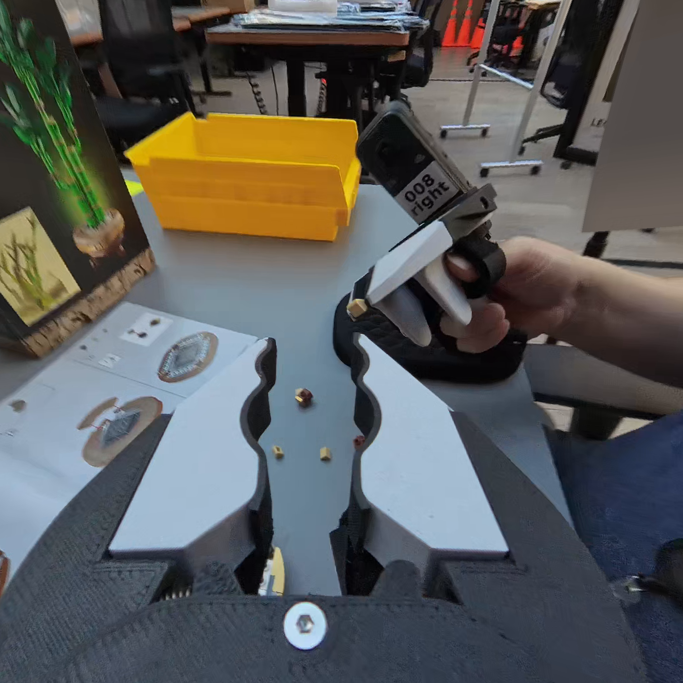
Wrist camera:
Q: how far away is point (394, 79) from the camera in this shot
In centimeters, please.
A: Roughly 165.6 cm
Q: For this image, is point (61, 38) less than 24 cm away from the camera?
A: No
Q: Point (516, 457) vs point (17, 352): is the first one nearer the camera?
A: Yes
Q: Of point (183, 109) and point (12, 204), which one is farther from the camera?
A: Point (183, 109)
